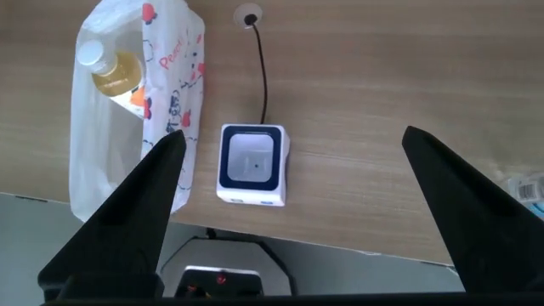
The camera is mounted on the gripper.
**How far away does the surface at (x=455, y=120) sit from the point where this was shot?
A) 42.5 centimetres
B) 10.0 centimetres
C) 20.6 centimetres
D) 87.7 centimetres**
A)

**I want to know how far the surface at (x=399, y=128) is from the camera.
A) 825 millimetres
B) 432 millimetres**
B)

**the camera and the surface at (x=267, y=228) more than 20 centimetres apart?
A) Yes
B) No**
A)

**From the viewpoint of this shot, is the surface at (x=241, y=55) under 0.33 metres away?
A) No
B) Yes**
A)

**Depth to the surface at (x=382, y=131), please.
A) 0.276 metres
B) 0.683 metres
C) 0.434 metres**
C)

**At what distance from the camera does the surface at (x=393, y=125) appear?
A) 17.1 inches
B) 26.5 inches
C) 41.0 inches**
A)

